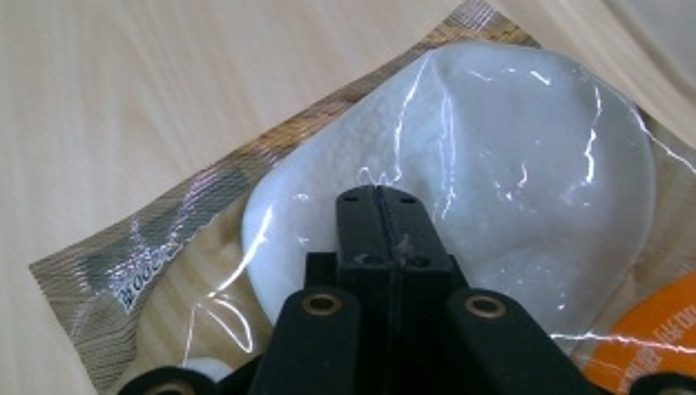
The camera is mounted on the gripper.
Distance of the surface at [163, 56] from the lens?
0.159 m
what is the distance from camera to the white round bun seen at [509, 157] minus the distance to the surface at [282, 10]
-0.039 m
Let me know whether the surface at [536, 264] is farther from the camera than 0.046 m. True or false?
True
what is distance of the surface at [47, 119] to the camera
0.151 m
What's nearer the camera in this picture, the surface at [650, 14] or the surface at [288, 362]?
The surface at [288, 362]
